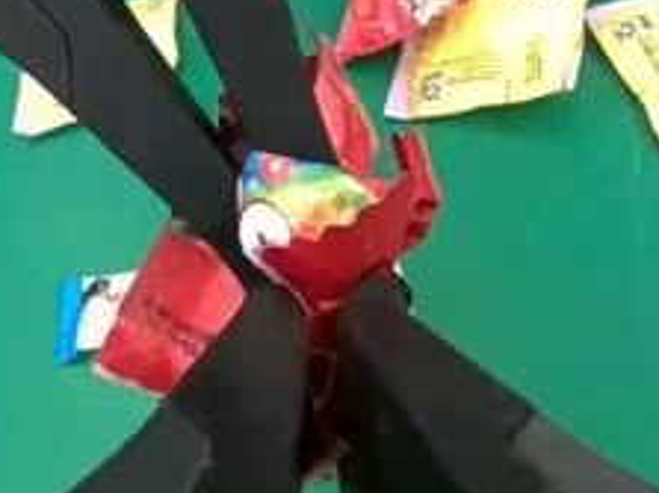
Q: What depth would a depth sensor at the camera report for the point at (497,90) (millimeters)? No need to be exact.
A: 359 millimetres, roughly.
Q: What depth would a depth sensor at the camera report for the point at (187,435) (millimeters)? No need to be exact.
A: 70 millimetres, roughly.
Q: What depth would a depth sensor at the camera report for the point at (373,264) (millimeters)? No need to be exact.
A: 109 millimetres, roughly.
